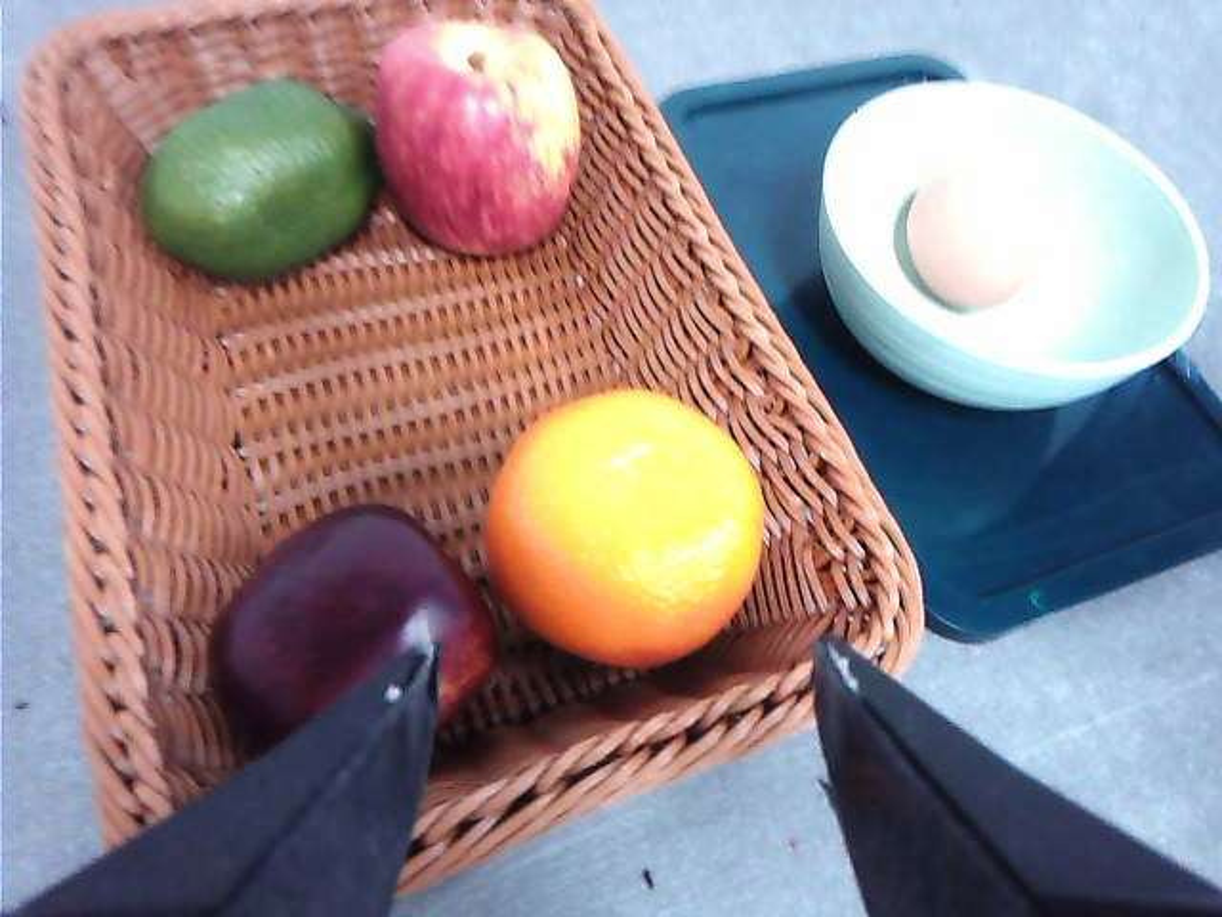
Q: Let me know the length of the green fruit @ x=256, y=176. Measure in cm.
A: ~7.9 cm
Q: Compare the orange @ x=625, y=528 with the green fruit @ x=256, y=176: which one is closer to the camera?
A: The orange
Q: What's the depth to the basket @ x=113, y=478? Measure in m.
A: ~0.214 m
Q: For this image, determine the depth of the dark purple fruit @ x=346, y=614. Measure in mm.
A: ~198 mm
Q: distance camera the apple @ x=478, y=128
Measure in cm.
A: ~27.6 cm
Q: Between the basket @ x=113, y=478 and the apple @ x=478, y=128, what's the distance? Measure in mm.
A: ~148 mm
